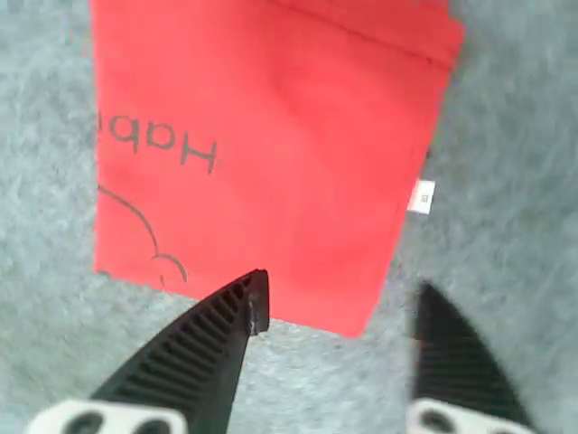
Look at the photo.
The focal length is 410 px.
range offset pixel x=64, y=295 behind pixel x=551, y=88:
6.2cm
